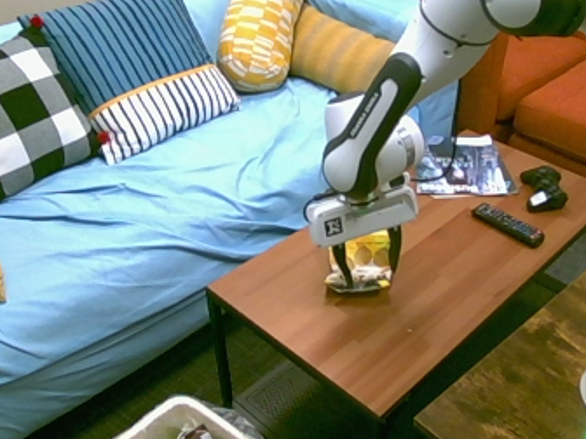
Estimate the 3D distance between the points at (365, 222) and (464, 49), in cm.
40.8
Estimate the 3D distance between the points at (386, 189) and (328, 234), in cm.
12.6
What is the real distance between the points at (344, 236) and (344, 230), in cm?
1.0
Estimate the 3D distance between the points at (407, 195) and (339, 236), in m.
0.141
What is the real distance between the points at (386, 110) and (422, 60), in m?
0.085
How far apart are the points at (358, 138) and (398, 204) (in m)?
0.265
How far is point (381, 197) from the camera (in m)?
1.206
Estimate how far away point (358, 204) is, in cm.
118.6
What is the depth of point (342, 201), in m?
1.182
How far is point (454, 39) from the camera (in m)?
0.889
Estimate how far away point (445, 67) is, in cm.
91.3
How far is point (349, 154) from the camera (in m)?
1.007
